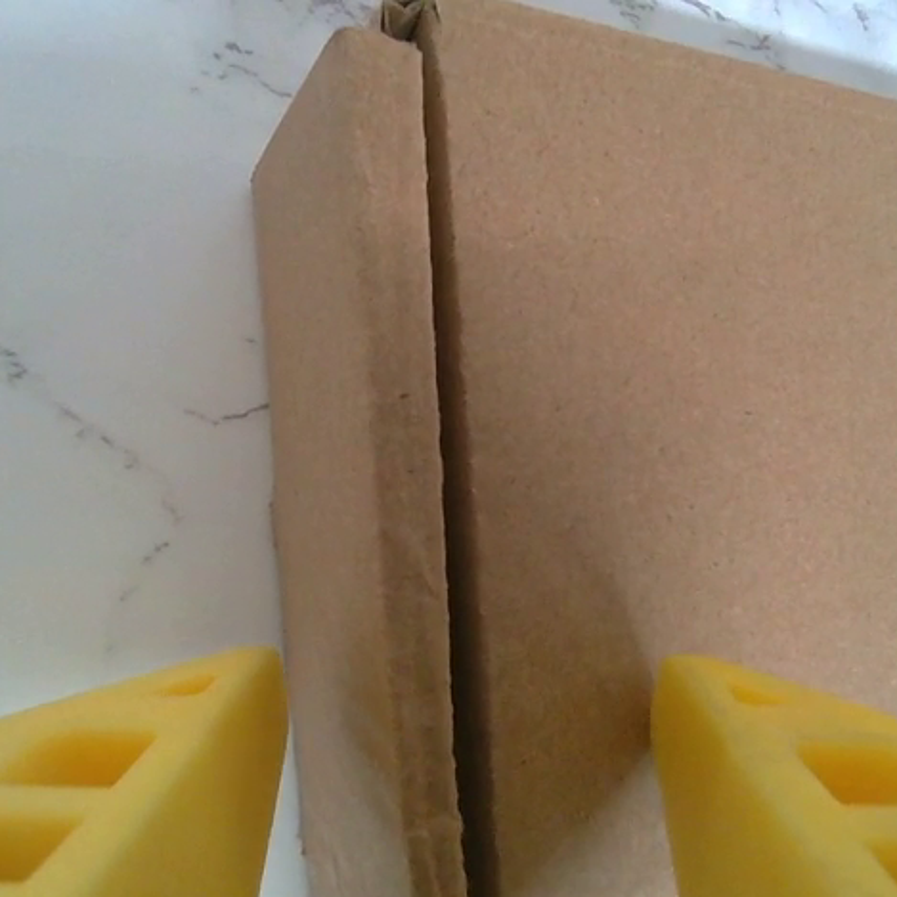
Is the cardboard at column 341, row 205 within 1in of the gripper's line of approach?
no
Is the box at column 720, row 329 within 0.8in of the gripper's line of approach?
no
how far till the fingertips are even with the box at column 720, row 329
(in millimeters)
24mm
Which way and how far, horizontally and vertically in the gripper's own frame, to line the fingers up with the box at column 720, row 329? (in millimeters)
32mm to the right and 39mm up
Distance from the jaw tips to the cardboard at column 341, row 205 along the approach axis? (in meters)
0.012m
